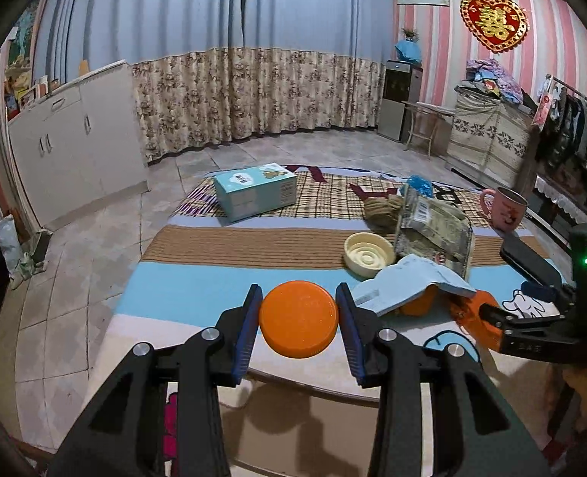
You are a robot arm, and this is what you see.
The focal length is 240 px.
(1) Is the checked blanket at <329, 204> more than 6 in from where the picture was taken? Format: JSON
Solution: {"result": true}
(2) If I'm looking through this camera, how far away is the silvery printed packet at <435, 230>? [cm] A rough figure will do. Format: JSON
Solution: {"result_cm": 24}
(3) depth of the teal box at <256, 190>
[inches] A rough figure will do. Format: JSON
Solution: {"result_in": 12}
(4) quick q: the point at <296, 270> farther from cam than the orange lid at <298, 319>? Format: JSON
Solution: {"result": true}
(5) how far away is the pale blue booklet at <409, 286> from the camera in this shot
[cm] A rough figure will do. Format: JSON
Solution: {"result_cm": 19}
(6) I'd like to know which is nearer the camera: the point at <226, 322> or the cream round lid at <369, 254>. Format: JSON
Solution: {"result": "point at <226, 322>"}
